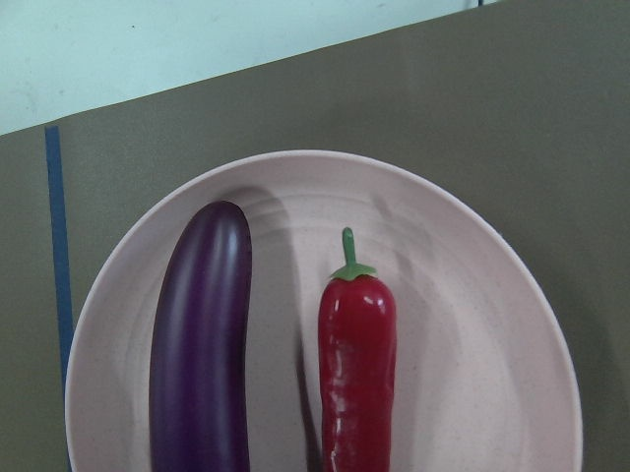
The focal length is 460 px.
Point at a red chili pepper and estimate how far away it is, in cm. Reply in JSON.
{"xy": [357, 309], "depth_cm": 19.6}
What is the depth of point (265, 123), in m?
0.24
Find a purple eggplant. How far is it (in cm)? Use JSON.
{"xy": [198, 423], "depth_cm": 19.2}
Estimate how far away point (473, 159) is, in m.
0.21
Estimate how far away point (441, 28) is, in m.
0.22
